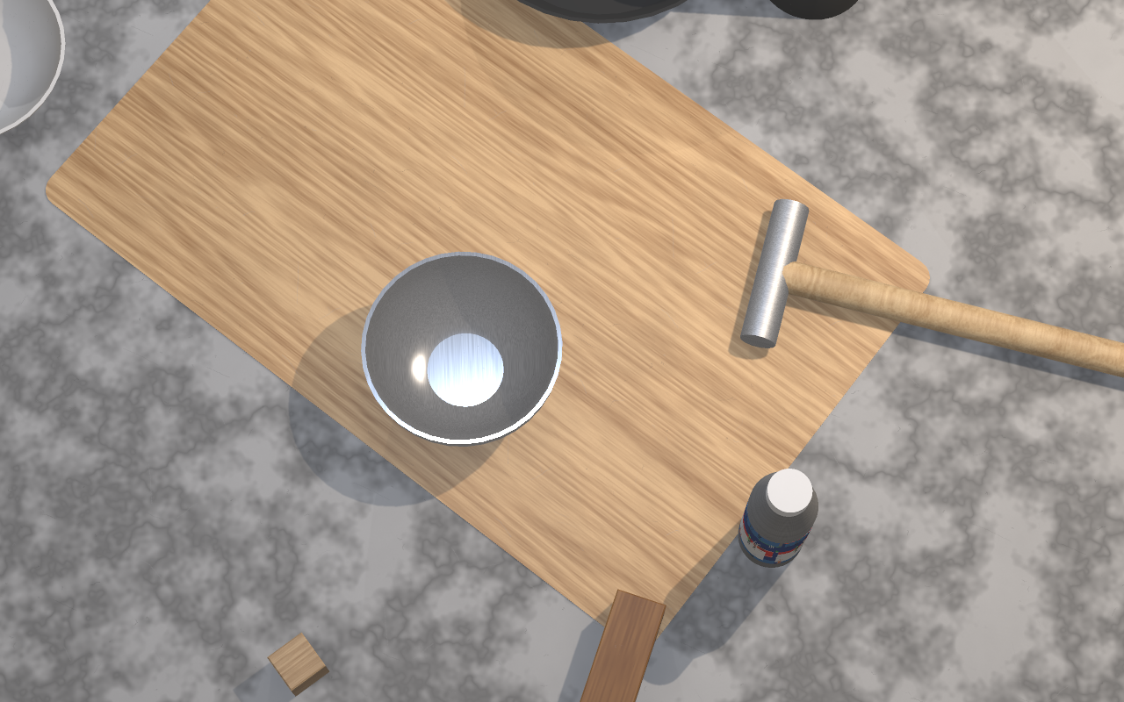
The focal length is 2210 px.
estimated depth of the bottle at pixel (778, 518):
1.48 m
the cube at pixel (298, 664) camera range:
1.55 m
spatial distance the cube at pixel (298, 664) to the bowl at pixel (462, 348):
0.26 m
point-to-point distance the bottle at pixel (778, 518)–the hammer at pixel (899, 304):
0.23 m
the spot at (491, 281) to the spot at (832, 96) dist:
0.31 m
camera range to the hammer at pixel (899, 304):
1.63 m
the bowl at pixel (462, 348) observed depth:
1.64 m
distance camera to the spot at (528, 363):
1.63 m
